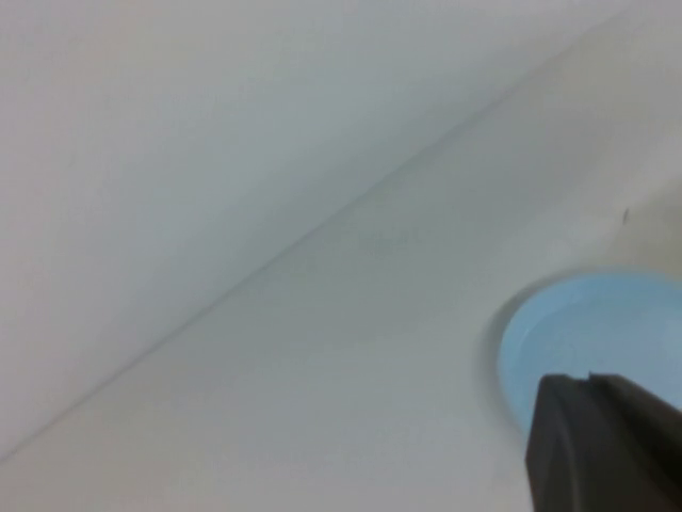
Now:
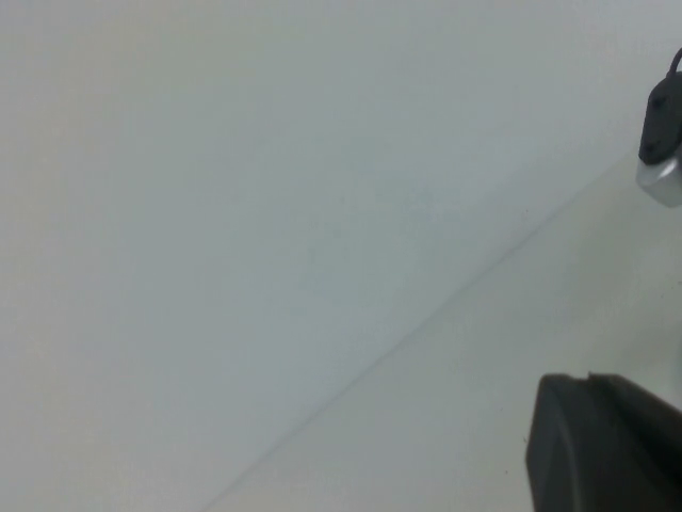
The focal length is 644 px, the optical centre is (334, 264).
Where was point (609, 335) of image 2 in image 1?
[464, 292]
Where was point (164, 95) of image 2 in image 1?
[20, 24]
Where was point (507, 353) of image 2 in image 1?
[371, 296]
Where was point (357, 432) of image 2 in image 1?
[219, 359]
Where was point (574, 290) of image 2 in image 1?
[438, 237]
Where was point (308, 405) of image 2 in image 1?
[168, 327]
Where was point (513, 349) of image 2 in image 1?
[376, 292]
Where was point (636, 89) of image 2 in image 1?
[530, 29]
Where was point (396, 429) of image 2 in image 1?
[260, 361]
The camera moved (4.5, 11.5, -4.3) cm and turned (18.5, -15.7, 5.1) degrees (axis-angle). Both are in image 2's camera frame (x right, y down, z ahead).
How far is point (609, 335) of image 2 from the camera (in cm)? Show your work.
Same point in image 1: (464, 292)
Lens distortion: small
With the camera's turn undone = (464, 292) rotated by (-18.5, 15.7, -5.1) degrees = (695, 504)
Shift in y = 504 - 335 = 169 px
Pixels from centre = 504 - 264 = 240 px
Depth = (focal length * move down - pixels from centre * move ahead) / shift = (644 * 11.5 - 240 * (-4.3)) / 169 = (7406 - (-1032)) / 169 = 8438 / 169 = 49.9 cm
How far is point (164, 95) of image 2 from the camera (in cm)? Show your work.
Same point in image 1: (20, 24)
Lens distortion: small
With the camera's turn undone = (20, 24) rotated by (-18.5, 15.7, -5.1) degrees = (220, 271)
Shift in y = 271 - 95 = 176 px
Pixels from centre = 271 - 264 = 7 px
Depth = (focal length * move down - pixels from centre * move ahead) / shift = (644 * 11.5 - 7 * (-4.3)) / 176 = (7406 - (-30.1)) / 176 = 7436.1 / 176 = 42.3 cm
